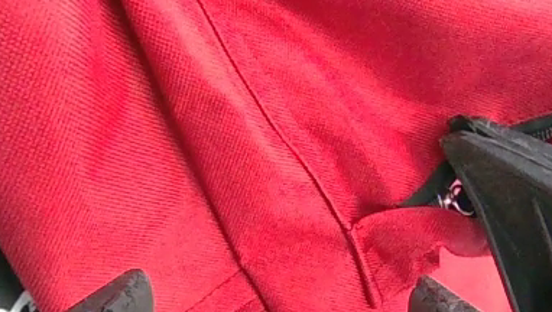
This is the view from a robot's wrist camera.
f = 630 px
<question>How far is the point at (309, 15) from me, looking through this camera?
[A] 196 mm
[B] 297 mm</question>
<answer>A</answer>
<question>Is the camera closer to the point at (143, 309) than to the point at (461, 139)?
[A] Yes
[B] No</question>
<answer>A</answer>
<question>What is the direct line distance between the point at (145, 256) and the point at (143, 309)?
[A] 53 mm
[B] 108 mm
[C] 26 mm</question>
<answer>A</answer>
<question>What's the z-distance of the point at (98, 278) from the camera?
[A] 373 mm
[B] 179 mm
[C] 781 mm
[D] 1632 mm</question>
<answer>B</answer>
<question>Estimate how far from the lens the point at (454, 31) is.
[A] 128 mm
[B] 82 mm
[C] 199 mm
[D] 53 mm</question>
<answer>C</answer>
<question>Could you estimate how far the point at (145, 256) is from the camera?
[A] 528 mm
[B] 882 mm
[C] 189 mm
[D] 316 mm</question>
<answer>C</answer>
